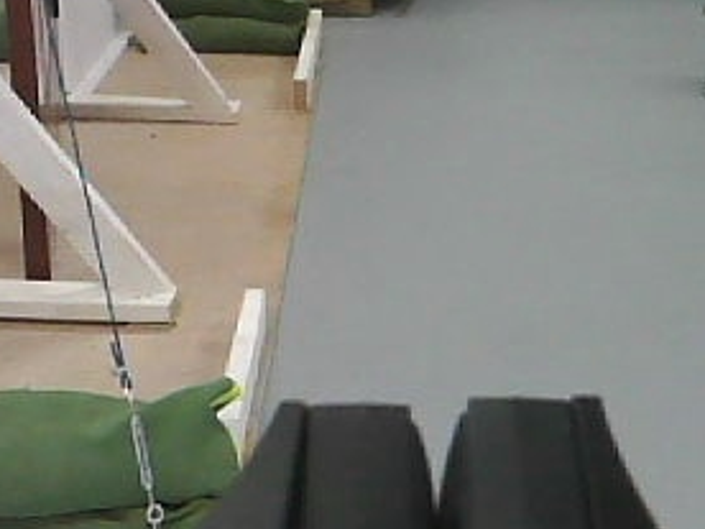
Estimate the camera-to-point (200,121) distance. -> 9.4 feet
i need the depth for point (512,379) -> 6.3 feet
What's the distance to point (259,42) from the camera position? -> 10.9 feet
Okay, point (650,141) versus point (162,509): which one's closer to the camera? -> Point (162,509)
